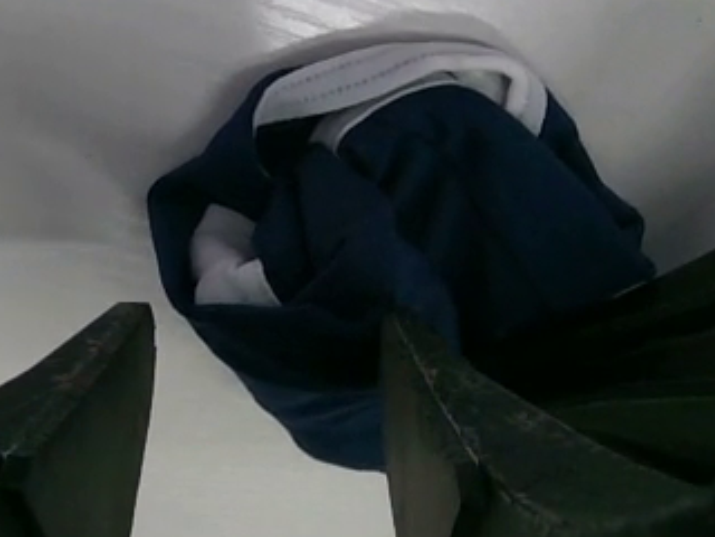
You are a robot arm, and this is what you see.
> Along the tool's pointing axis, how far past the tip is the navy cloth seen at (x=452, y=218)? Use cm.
2.7
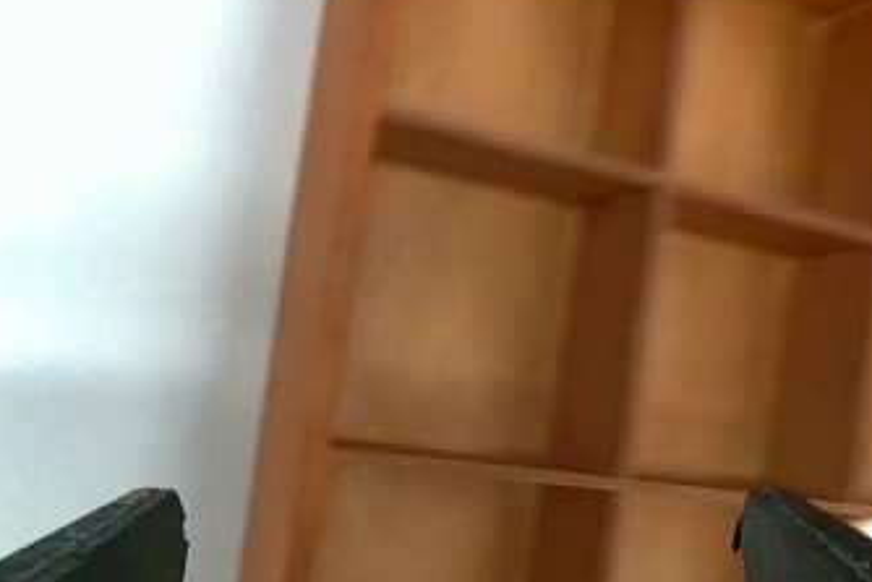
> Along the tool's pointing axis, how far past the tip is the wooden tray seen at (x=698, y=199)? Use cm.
13.2
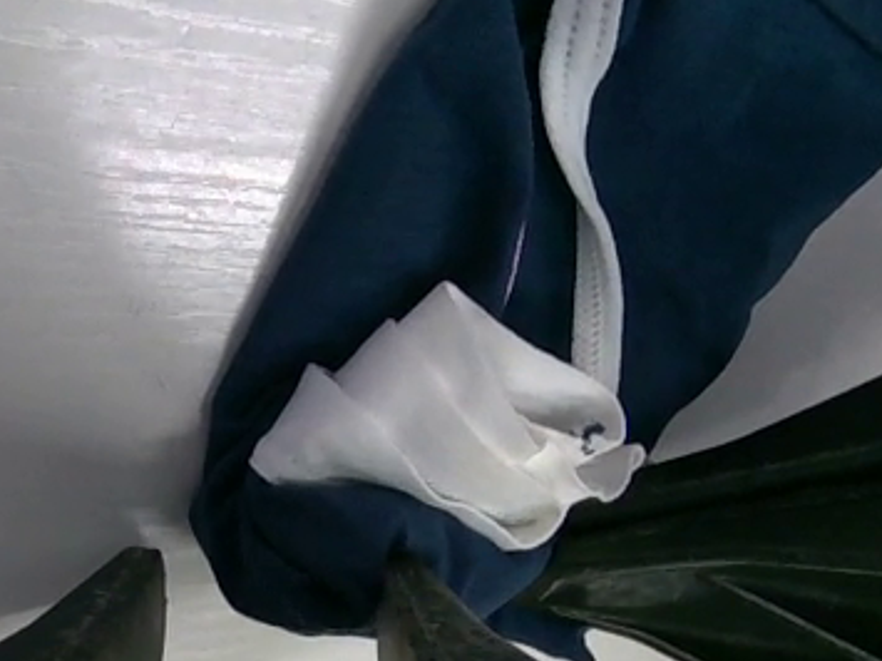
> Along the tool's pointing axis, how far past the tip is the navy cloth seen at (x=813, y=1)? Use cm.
5.3
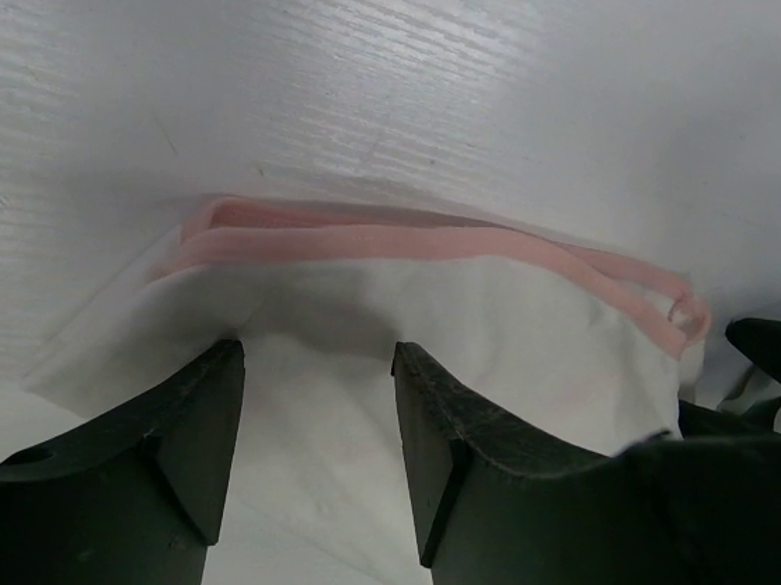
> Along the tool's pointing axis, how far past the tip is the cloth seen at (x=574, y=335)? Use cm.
2.4
